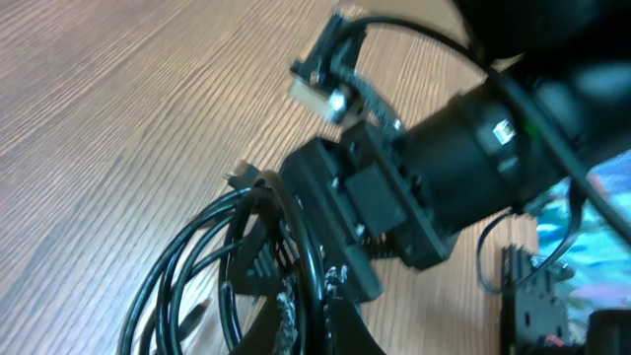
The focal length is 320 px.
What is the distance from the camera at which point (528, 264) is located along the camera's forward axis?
1.334 ft

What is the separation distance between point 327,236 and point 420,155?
0.177 ft

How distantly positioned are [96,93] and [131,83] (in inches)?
1.68

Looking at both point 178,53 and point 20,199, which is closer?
point 20,199

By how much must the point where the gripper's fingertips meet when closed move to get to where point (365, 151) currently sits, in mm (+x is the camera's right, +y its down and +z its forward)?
(21, -45, 36)

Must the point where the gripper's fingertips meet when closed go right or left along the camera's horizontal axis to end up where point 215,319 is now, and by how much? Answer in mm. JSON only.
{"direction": "left", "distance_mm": 96}

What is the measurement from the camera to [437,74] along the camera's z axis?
597 millimetres

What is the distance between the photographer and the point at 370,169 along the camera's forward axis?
129 mm

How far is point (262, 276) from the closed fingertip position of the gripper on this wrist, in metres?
0.07

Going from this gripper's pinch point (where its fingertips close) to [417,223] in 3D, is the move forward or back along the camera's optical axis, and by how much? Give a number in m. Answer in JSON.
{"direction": "forward", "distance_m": 0.026}

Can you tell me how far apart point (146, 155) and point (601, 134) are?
396 mm

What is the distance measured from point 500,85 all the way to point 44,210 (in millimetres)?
397

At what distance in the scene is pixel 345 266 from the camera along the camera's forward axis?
12.1 centimetres

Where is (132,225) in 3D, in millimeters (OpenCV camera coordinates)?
(-190, 49, 329)

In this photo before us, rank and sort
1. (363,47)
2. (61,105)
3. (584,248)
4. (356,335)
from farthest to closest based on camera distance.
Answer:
(584,248) → (363,47) → (61,105) → (356,335)

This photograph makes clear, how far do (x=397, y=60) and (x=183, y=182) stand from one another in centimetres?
43.4

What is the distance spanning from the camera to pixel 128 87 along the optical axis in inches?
16.17

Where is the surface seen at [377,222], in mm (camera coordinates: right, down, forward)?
(24, 18, 128)

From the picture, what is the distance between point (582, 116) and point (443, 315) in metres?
0.31

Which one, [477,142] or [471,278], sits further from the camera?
[471,278]

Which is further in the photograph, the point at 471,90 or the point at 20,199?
the point at 20,199

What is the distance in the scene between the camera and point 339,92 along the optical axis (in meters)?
0.17

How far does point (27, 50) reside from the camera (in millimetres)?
399

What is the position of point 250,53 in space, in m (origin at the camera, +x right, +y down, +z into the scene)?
(-0.102, -0.194, 0.498)

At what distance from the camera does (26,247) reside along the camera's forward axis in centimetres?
29.6

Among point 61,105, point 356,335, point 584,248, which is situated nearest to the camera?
point 356,335

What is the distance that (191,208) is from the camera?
35.3 centimetres
